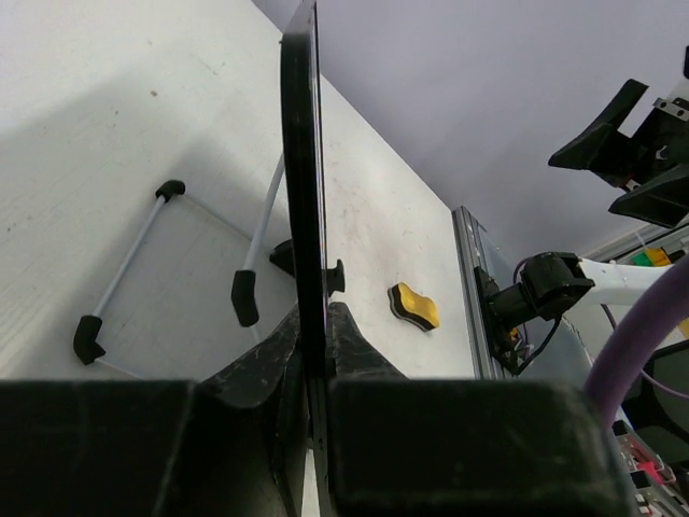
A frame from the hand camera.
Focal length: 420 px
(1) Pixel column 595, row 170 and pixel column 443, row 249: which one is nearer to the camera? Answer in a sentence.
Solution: Between pixel column 595, row 170 and pixel column 443, row 249, the one more in the foreground is pixel column 595, row 170.
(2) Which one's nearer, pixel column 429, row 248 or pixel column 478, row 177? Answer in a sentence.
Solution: Checking pixel column 429, row 248 against pixel column 478, row 177, the one with less depth is pixel column 429, row 248.
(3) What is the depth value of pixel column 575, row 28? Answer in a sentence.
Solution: Pixel column 575, row 28 has a depth from the camera of 67.4 cm.
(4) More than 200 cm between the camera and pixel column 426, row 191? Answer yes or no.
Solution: No.
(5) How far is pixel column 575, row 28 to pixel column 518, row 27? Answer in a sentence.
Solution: Pixel column 575, row 28 and pixel column 518, row 27 are 8.9 cm apart.
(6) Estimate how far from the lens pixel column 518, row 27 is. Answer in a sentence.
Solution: The depth of pixel column 518, row 27 is 68.3 cm.
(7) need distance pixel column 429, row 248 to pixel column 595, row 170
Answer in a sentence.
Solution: The estimated distance from pixel column 595, row 170 to pixel column 429, row 248 is 24.9 cm.
